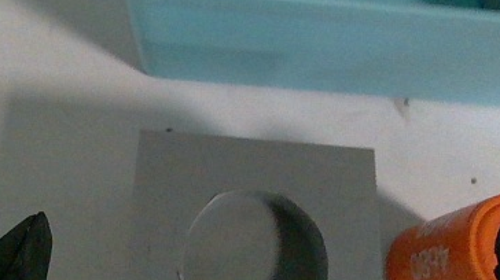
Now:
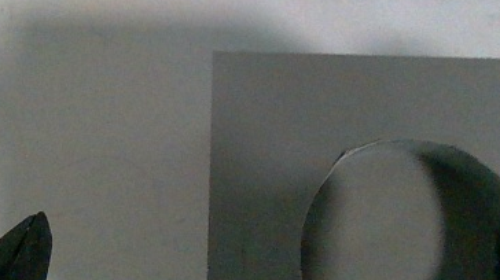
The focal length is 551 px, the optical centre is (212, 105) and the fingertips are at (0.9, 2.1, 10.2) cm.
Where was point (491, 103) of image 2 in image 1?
[308, 171]
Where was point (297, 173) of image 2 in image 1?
[185, 207]
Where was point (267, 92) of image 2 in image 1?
[170, 157]
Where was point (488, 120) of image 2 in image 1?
[305, 181]
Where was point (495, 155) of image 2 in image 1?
[307, 203]
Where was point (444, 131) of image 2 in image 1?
[279, 186]
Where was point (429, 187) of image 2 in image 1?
[271, 221]
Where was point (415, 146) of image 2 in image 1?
[261, 194]
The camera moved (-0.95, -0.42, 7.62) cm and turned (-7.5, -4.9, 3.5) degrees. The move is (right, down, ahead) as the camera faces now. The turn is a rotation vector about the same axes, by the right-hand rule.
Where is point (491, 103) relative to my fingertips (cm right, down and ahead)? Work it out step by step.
Same point in image 1: (308, 171)
Lens distortion: small
Corrected for the turn = (308, 171) rotated by (7.5, 4.9, -3.5) degrees = (358, 92)
Shift in x = 358 - 491 = -133 px
Pixels from centre = 358 - 212 = 146 px
Depth = (focal length * move right - pixels from centre * move ahead) / shift = (551 * (-0.95) - 146 * 7.62) / (-133) = (-523.45 - 1112.52) / (-133) = -1635.97 / (-133) = 12.3 cm
Right of the camera = (x - centre x) * depth / focal length = (491 - 212) * 12.3 / 551 = 6.2 cm
Down from the camera = (y - centre y) * depth / focal length = (103 - 105) * 12.3 / 551 = 0.0 cm
Offset = (right, down, depth) - fingertips = (6.2, 0.0, 12.3) - (0.9, 2.1, 10.2) = (5.3, -2.1, 2.1) cm
Between the fingers? no
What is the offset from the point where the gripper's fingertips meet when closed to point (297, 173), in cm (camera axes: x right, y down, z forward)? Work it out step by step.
Same point in image 1: (185, 207)
Lens distortion: small
Corrected for the turn = (185, 207) rotated by (7.5, 4.9, -3.5) degrees = (236, 134)
Shift in x = 236 - 297 = -61 px
Pixels from centre = 236 - 212 = 24 px
Depth = (focal length * move right - pixels from centre * move ahead) / shift = (551 * (-0.95) - 24 * 7.62) / (-61) = (-523.45 - 182.88) / (-61) = -706.33 / (-61) = 11.6 cm
Right of the camera = (x - centre x) * depth / focal length = (297 - 212) * 11.6 / 551 = 1.8 cm
Down from the camera = (y - centre y) * depth / focal length = (173 - 105) * 11.6 / 551 = 1.4 cm
Offset = (right, down, depth) - fingertips = (1.8, 1.4, 11.6) - (0.9, 2.1, 10.2) = (0.9, -0.7, 1.4) cm
Between the fingers? no
